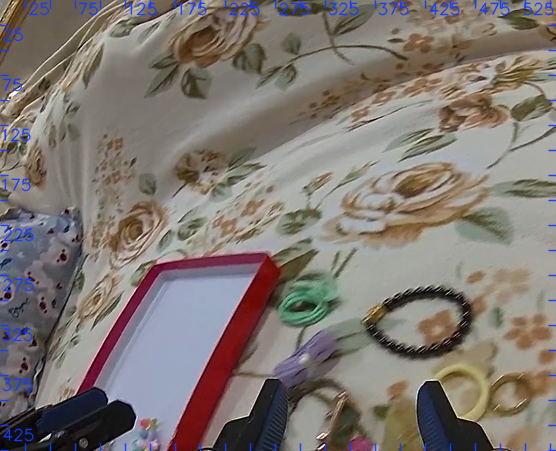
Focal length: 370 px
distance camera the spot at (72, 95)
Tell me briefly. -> Around 67.3cm.
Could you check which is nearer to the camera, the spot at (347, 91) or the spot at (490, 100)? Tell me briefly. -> That's the spot at (490, 100).
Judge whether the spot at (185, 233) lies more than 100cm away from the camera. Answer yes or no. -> No
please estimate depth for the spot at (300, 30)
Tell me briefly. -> Roughly 50.5cm.
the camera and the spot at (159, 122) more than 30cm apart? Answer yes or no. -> Yes
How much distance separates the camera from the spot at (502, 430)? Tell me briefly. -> Roughly 13.3cm.
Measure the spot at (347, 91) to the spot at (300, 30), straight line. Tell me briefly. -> ~12.4cm
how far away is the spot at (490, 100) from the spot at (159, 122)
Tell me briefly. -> About 52.7cm, straight-line.
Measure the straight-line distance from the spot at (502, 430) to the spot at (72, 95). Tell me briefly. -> About 87.4cm.
